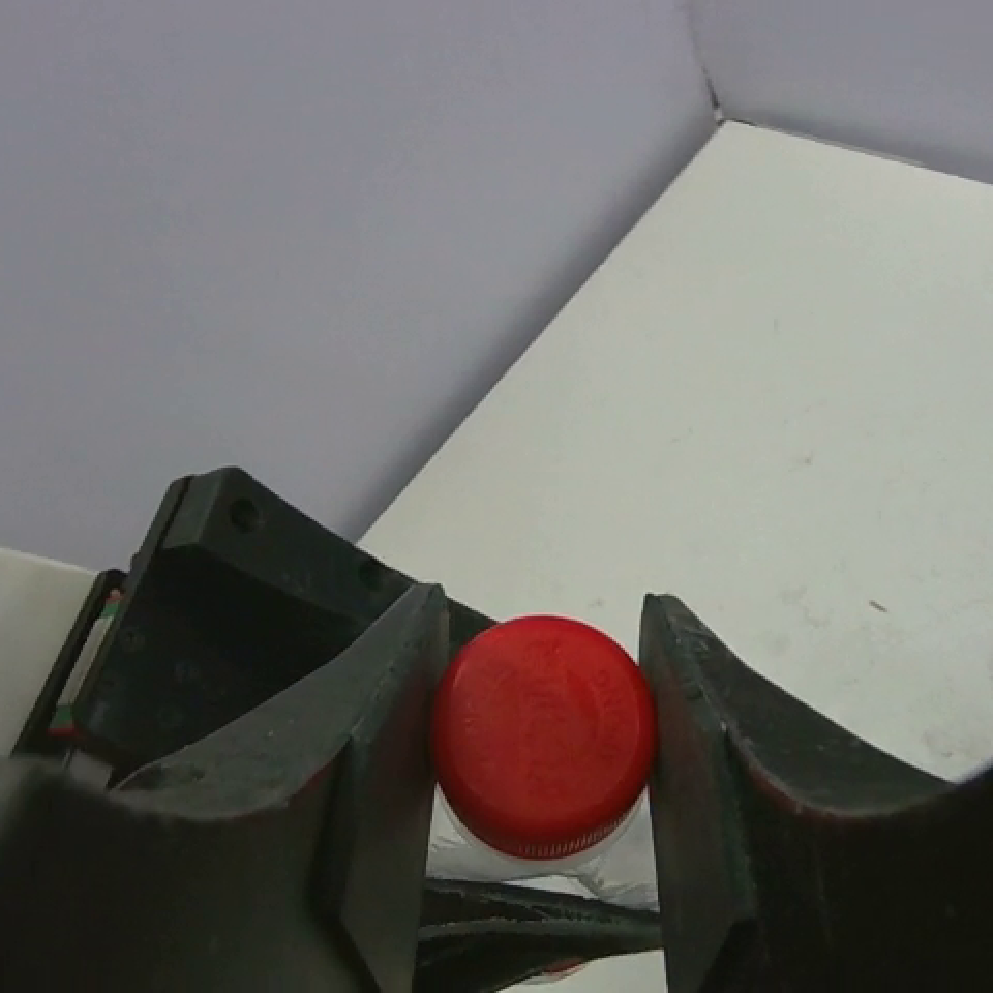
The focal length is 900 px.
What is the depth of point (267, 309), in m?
0.643
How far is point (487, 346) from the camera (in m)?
0.805
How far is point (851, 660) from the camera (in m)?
0.568
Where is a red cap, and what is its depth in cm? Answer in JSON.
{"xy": [545, 733], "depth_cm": 12.2}
